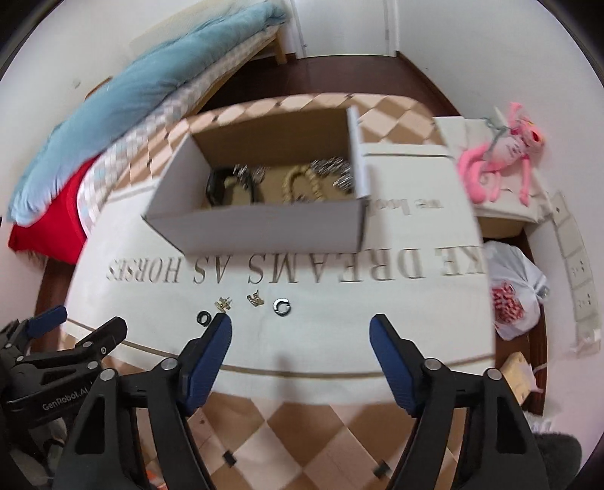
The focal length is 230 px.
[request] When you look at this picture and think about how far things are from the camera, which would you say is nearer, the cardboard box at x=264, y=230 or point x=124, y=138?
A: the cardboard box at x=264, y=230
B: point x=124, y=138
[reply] A
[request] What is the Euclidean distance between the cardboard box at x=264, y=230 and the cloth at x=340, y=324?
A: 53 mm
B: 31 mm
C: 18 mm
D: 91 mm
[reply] D
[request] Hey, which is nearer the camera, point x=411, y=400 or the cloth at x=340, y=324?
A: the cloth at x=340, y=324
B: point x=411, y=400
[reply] B
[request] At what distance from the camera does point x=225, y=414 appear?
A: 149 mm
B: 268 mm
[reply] A
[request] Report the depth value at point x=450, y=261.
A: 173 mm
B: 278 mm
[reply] A
